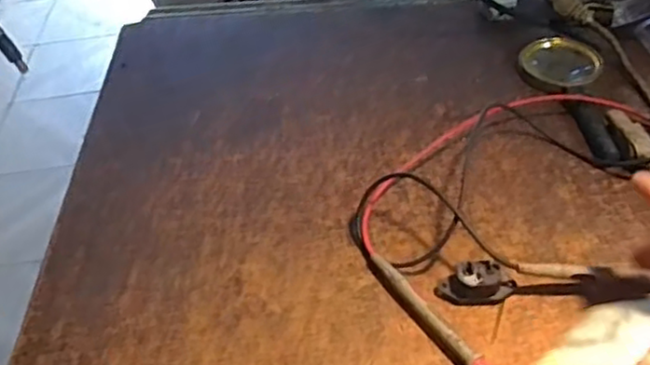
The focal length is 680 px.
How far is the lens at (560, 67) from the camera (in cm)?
56.3
